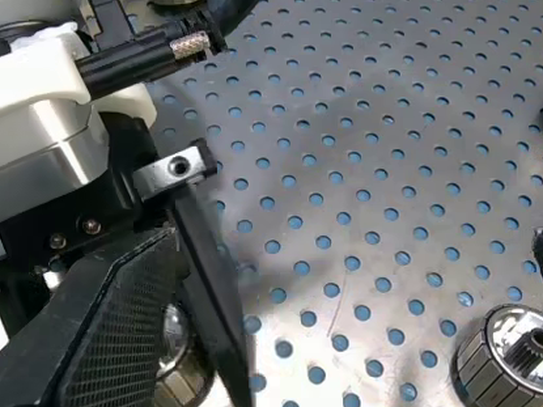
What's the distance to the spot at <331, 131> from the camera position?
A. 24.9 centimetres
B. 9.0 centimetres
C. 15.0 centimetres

A

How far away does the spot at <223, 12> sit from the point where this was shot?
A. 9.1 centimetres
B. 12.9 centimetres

B

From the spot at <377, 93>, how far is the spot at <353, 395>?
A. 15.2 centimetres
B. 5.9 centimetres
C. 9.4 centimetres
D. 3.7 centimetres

A

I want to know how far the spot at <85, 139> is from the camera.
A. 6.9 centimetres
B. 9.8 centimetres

B

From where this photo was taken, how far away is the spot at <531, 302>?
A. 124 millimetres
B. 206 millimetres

B

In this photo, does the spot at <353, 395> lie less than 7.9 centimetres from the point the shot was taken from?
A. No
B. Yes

A

